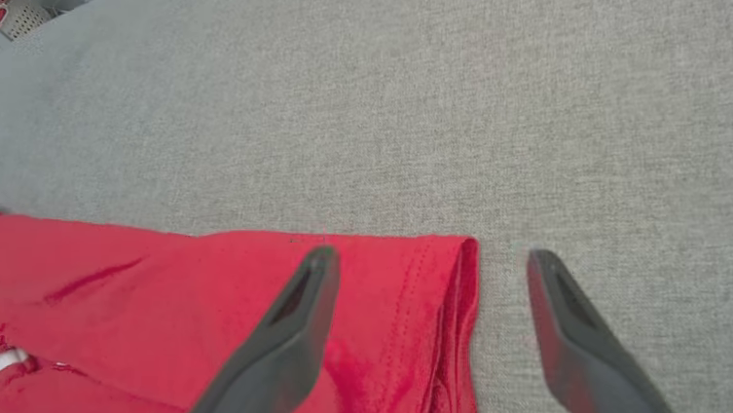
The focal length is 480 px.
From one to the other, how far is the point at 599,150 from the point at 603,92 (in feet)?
0.085

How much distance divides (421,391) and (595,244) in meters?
0.082

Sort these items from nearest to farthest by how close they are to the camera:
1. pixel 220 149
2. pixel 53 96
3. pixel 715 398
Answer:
pixel 715 398 → pixel 220 149 → pixel 53 96

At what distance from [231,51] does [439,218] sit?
0.642 feet

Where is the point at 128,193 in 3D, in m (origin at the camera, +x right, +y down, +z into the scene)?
(-0.148, -0.008, 0.314)

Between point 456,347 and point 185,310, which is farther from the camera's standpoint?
point 185,310

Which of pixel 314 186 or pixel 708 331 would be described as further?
pixel 314 186

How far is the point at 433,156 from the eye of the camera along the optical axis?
0.211m

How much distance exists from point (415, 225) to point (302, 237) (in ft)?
0.183

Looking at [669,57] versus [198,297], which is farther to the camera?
[198,297]

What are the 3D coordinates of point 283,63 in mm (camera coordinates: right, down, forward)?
(-47, -82, 285)

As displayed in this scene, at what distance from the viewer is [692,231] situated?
15.1 centimetres

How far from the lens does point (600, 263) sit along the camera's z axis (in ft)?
0.532

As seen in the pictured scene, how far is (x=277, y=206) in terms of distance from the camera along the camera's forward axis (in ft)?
0.806

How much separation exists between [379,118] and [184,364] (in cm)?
14.9

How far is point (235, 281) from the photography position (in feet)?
0.753

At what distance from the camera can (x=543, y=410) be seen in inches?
6.20

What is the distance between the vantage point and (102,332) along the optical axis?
26.4 cm

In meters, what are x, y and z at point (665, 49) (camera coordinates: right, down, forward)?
(0.117, -0.062, 0.177)

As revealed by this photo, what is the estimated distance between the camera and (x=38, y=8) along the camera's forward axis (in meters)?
1.487

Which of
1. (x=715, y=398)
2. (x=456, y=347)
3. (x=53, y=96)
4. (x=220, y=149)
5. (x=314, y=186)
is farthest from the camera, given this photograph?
(x=53, y=96)

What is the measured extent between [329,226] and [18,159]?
1.092ft

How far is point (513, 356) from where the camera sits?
0.550 ft
